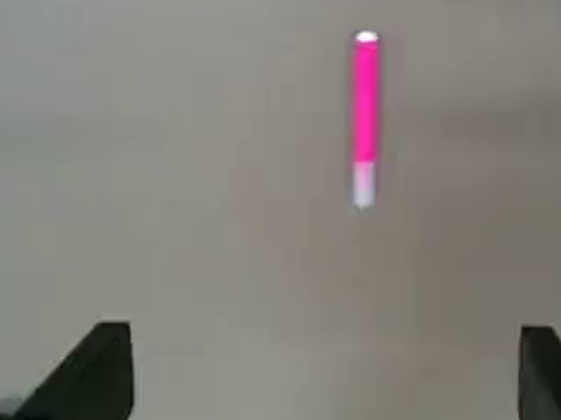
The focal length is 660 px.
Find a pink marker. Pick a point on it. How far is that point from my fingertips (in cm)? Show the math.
Where the fingertips would meet: pixel (330, 335), depth ≈ 15.6 cm
Pink marker: pixel (368, 43), depth ≈ 47.3 cm
Forward = object depth - fingertip depth = 47.3 - 15.6 = 31.7 cm
Right of the fingertips ≈ 1.0 cm
Down from the fingertips ≈ -10.7 cm
Total distance = √(forward² + right² + down²) = √(31.7² + 1.0² + (-10.7)²) = 33.5 cm
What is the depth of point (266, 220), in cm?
52.5
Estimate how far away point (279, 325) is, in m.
0.552
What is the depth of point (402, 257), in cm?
53.0
